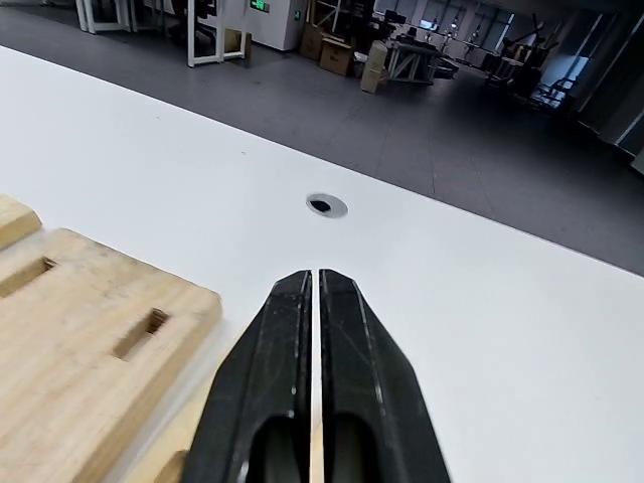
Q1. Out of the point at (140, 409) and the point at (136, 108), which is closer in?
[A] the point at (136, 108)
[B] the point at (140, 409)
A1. B

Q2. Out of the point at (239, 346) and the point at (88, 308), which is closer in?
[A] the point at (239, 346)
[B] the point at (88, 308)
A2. A

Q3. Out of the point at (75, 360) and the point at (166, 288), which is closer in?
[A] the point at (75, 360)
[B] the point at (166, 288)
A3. A

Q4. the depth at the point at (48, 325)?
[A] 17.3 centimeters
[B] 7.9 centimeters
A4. A

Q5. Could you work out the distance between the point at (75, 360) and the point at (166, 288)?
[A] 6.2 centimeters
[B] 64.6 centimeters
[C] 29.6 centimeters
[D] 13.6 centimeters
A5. A

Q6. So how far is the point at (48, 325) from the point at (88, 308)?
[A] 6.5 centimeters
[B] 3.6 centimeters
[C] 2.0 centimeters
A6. C

